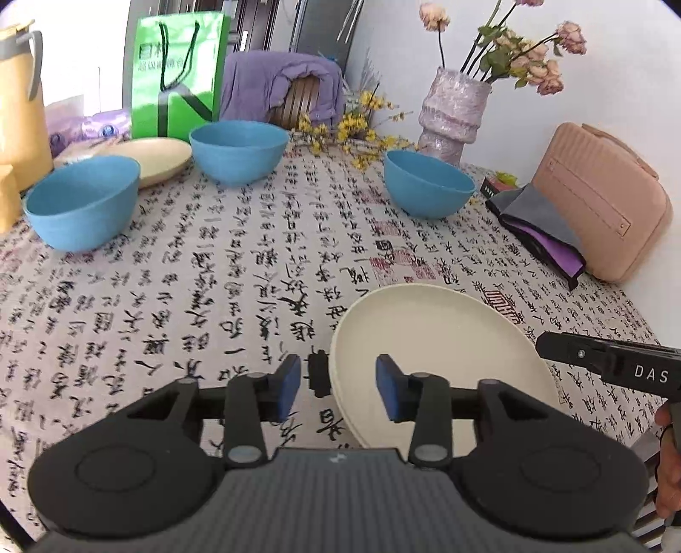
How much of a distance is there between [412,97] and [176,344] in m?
1.692

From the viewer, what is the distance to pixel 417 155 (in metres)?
0.493

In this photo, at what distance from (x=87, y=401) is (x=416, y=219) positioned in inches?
17.82

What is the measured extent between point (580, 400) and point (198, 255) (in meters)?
0.435

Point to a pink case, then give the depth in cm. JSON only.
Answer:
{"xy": [596, 213], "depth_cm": 44.0}

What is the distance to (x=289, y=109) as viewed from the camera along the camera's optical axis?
3.489ft

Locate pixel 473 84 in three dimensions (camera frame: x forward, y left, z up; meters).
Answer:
(0.502, -0.268, 0.397)

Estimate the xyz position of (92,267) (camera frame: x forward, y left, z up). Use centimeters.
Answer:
(25.4, 25.3, 1.6)

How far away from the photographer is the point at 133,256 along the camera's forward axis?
11.04 inches

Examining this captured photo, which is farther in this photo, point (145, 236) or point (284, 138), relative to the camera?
point (284, 138)

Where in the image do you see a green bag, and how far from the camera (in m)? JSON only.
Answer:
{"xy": [175, 72], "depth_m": 0.421}

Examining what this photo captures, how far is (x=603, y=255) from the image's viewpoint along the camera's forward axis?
433 mm

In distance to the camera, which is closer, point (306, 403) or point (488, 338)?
point (306, 403)

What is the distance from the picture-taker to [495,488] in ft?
0.146

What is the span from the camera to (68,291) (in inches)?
8.84

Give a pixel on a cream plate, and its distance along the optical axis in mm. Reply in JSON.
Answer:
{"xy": [439, 353], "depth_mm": 260}

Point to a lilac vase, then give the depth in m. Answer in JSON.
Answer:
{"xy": [451, 111], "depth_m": 0.548}

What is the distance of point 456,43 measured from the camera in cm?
102.7

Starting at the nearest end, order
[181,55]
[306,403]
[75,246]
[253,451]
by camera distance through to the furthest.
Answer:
1. [253,451]
2. [306,403]
3. [75,246]
4. [181,55]

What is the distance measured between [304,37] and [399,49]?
1304 mm

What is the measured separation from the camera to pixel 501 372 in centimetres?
24.0
